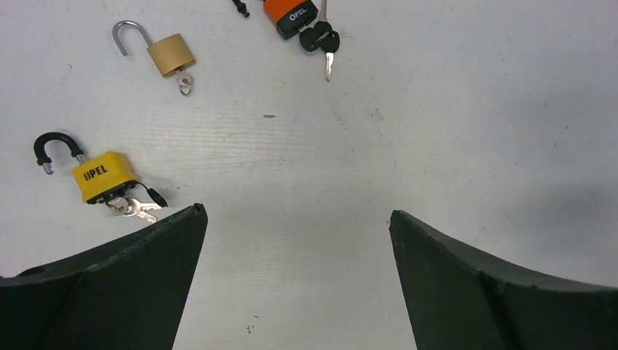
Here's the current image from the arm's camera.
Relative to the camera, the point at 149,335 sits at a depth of 3.9 inches.
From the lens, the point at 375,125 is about 14.6 inches away.
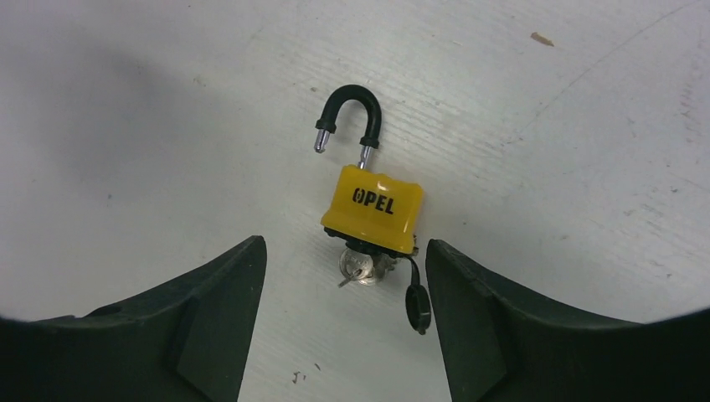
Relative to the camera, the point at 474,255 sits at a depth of 8.0 inches.
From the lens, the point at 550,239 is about 7.7 inches away.
